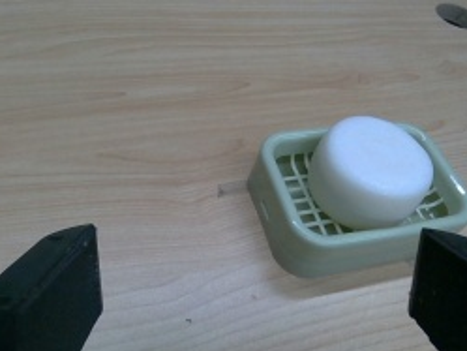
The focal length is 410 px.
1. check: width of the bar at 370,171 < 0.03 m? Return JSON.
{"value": false}
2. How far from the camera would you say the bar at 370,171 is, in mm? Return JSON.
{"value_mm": 217}
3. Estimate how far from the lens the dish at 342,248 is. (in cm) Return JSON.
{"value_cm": 21.7}
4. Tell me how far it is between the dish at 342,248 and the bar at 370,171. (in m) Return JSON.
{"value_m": 0.044}
